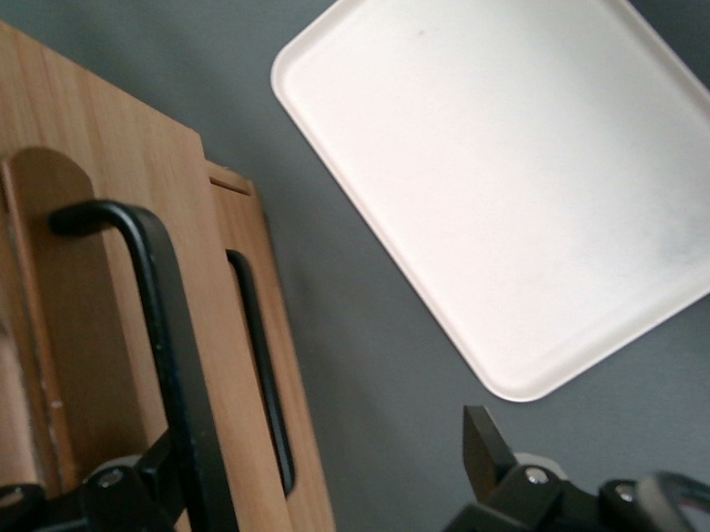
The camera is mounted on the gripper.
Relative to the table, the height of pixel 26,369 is 11.1 inches.
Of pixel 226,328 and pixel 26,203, pixel 26,203 is higher.
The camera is 15.0 inches above the table.
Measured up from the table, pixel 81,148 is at 9.5 inches.
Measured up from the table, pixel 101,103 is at 8.8 inches.
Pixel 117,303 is 9.6 inches above the table.
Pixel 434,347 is 0.0 inches above the table.
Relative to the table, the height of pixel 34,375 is 11.0 inches.
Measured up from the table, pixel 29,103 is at 10.2 inches.
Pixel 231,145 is 0.0 inches above the table.
